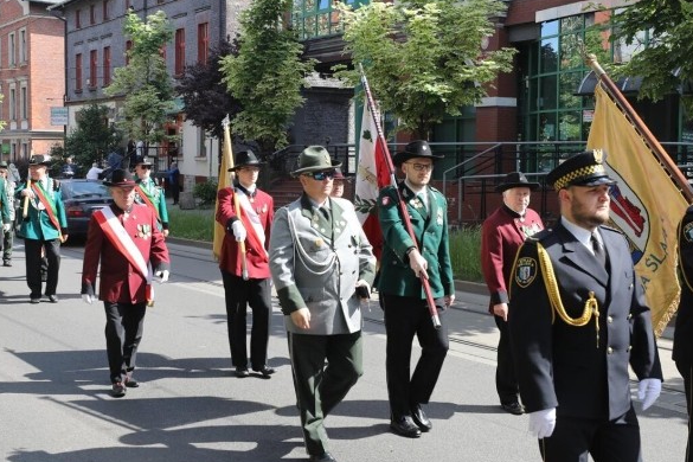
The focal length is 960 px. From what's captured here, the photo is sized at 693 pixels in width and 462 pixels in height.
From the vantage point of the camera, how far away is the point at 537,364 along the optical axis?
12.6 ft

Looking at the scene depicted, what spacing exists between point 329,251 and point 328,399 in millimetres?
878

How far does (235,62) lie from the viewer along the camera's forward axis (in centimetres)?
2545

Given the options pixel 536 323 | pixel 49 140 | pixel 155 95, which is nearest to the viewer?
pixel 536 323

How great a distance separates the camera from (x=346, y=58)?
2697cm

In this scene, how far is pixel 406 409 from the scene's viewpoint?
20.6ft

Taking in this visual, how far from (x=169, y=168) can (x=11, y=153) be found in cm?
3073

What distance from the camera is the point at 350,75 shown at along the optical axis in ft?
53.4

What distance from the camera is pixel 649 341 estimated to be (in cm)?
417

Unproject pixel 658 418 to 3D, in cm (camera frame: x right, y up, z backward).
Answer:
(212, -128, -672)

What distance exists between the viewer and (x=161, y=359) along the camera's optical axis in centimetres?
858

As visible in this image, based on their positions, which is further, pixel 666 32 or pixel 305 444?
pixel 666 32

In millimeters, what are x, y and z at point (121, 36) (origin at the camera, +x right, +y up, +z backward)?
(-11139, 9652, -46640)

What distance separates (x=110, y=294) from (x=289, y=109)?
61.6ft

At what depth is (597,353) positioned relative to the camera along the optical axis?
392 cm

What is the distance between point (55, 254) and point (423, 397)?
7241 millimetres

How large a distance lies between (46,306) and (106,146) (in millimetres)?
29339

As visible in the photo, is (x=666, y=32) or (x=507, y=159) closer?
(x=666, y=32)

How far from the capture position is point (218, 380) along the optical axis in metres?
7.77

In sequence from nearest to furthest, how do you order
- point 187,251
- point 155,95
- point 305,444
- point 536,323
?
point 536,323, point 305,444, point 187,251, point 155,95

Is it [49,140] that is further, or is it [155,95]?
[49,140]

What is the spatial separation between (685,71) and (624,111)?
565cm

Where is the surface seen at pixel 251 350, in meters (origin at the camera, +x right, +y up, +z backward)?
(-0.78, -0.98, -7.91)
